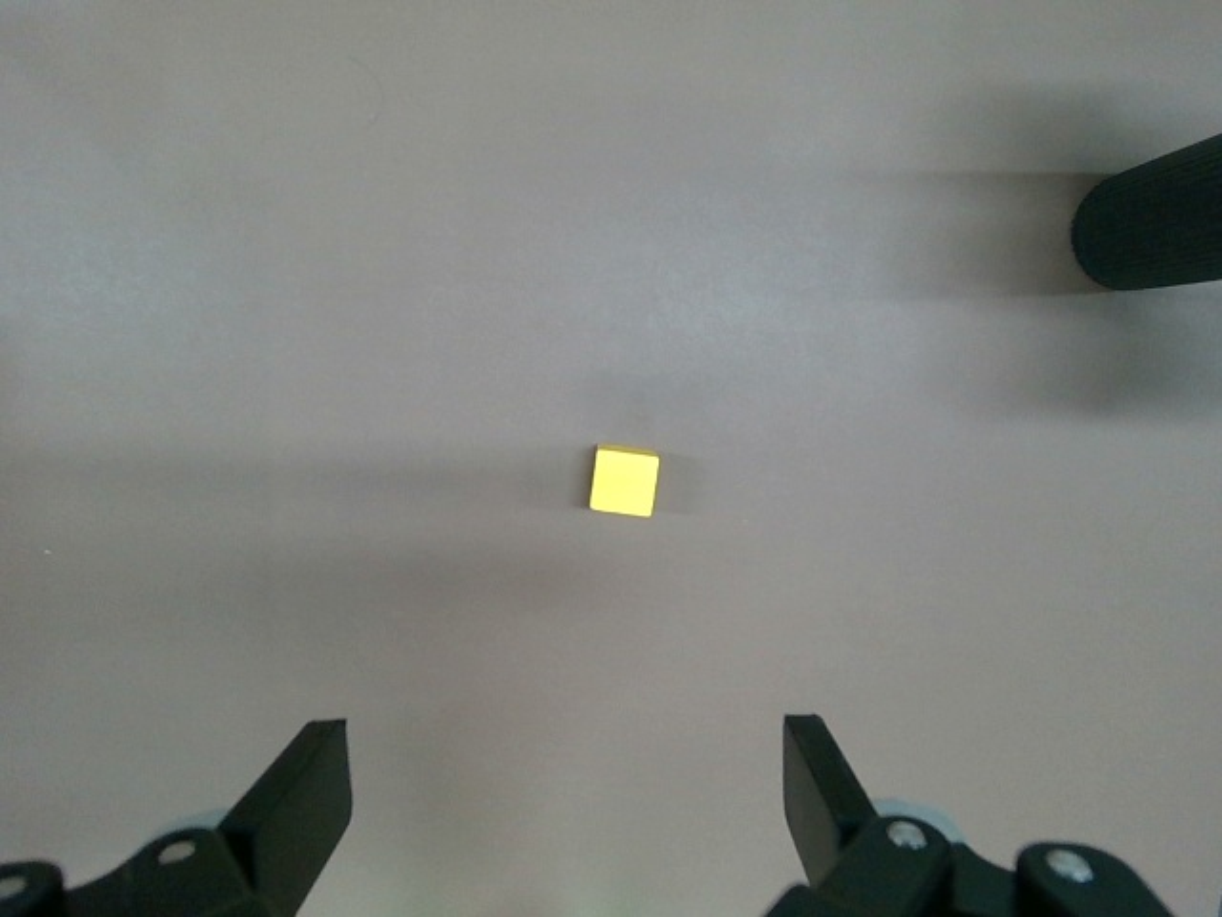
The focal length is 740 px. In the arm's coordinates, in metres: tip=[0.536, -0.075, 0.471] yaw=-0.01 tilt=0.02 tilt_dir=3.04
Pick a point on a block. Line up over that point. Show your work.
Block: at (625, 484)
Where the gripper would land: (609, 475)
Error right in the picture ≈ 0.012 m
Error up in the picture ≈ -0.008 m
Picture right, in the arm's axes = (cos(yaw), sin(yaw)) = (cos(-0.01), sin(-0.01)) = (1.000, -0.010)
Picture up, in the arm's axes = (-sin(yaw), cos(yaw)) = (0.010, 1.000)
Move = error right × picture right + error up × picture up = 0.012 × (1.000, -0.010) + (-0.008) × (0.010, 1.000) = (0.012, -0.008) m
Target = tip + move = (0.536, -0.075) + (0.012, -0.008) = (0.548, -0.083) m
Distance to move = √(0.012² + (-0.008)²) = 0.014 m
Lined up before moving (within 0.02 m)? 0.014 < 0.02, so yes
